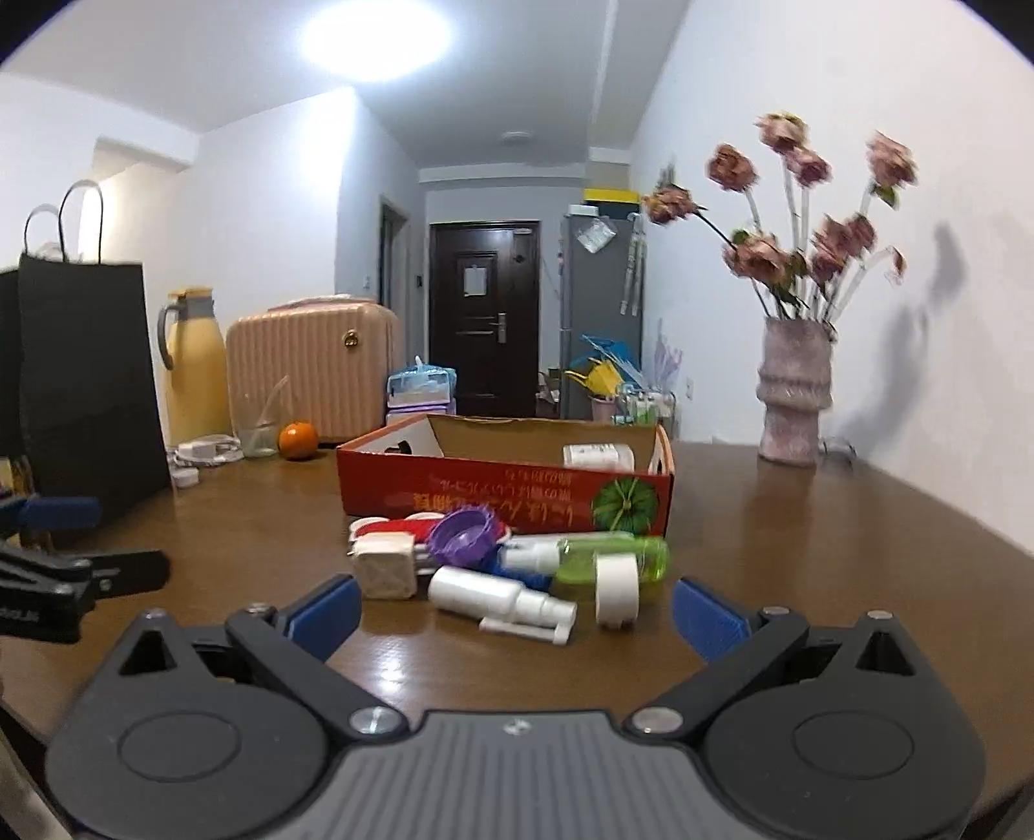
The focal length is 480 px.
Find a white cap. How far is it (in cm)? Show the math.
Location: (616, 590)
Opposite edges: (595, 591), (639, 590)
Size in pixels = √((639 - 595)² + (591 - 590)²) = 44 px
Real size ≈ 2.8 cm
Distance from the camera = focal length · real size / size in pixels = 480 · 2.8 / 44 = 30.5 cm
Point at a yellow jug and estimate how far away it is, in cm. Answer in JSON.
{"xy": [190, 369], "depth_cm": 72.6}
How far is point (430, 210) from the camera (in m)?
4.55
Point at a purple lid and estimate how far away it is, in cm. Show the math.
Location: (463, 534)
Opposite edges: (440, 564), (492, 511)
Size in pixels = √((492 - 440)² + (564 - 511)²) = 74 px
Real size ≈ 5.4 cm
Distance from the camera = focal length · real size / size in pixels = 480 · 5.4 / 74 = 35.0 cm
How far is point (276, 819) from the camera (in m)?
0.04
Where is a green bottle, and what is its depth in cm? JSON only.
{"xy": [649, 559], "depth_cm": 34.7}
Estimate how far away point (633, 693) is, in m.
0.23
